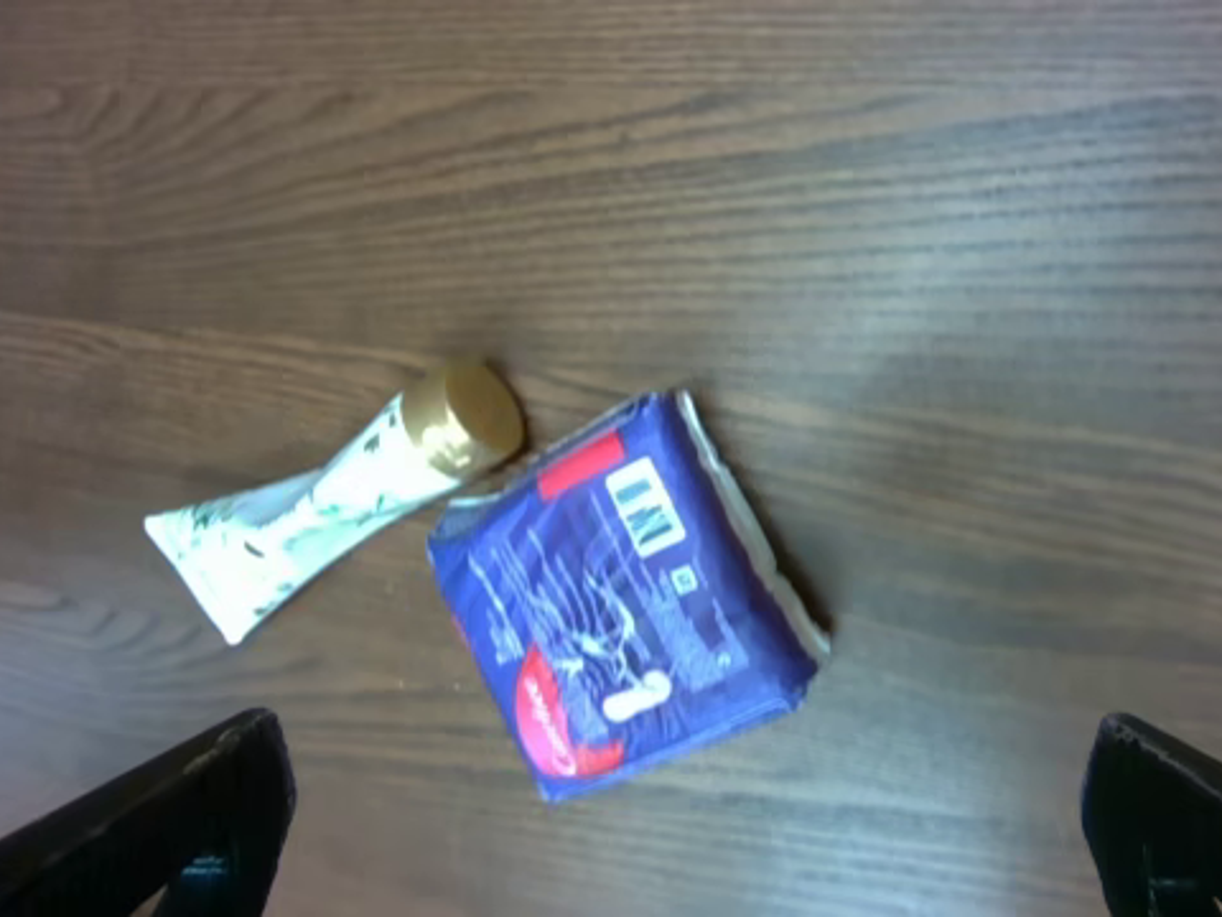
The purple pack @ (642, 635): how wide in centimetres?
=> 13 centimeters
